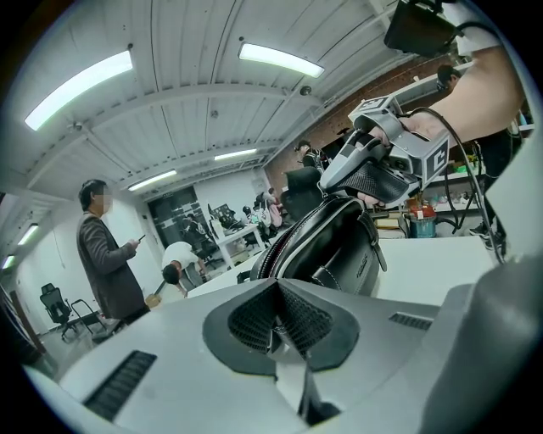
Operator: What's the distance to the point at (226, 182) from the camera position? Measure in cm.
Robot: 422.4 centimetres
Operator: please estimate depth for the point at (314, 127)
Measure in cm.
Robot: 279.0 centimetres
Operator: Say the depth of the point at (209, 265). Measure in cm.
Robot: 285.7 centimetres
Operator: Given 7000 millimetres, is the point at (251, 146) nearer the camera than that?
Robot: Yes
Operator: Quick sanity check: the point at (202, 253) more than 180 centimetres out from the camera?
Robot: Yes
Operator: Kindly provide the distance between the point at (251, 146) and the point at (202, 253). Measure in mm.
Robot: 3253 millimetres
